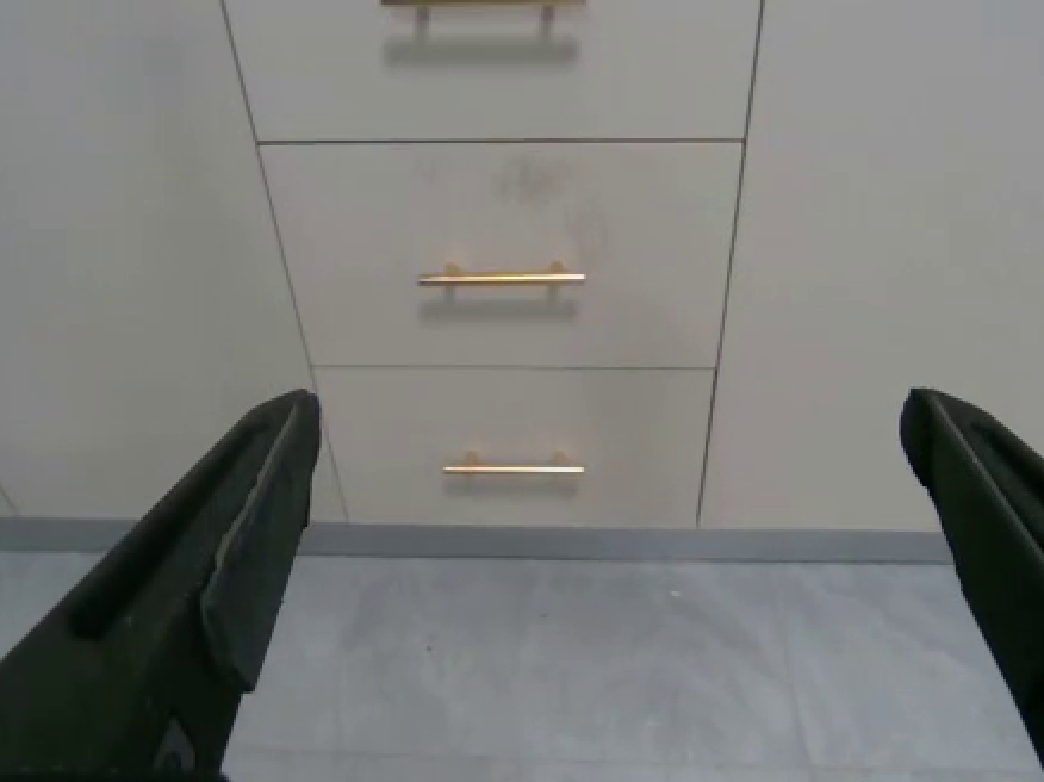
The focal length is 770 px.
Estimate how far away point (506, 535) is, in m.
0.994
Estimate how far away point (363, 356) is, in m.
0.790
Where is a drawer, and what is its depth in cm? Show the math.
Location: (363, 70)
Endpoints: (241, 70), (752, 70)
Size in the image = 752 - 241 = 511 px
Real size ~ 40.8 cm
Depth = focal length * real size / size in the image = 770 * 40.8 / 511 = 61.5 cm
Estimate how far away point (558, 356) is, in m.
0.789
